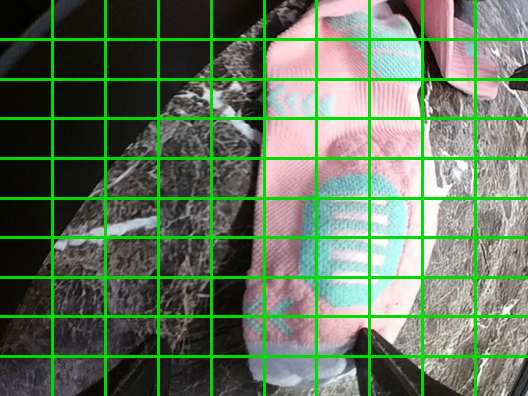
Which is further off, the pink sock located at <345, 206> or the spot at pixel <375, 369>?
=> the pink sock located at <345, 206>
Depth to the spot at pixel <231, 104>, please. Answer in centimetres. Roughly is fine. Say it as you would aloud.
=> twelve centimetres
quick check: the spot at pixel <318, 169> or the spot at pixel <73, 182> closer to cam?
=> the spot at pixel <73, 182>
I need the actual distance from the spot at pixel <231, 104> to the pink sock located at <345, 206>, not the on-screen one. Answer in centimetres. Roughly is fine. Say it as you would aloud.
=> seven centimetres
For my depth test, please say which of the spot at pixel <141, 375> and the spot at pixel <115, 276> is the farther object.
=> the spot at pixel <115, 276>
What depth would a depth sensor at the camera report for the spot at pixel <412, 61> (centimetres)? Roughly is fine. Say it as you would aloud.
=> eleven centimetres
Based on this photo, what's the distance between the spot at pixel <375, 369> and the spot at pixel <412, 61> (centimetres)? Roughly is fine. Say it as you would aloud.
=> thirteen centimetres
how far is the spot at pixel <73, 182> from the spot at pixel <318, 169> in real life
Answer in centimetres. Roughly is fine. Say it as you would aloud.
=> nine centimetres
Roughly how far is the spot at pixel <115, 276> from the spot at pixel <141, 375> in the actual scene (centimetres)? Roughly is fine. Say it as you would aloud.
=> five centimetres
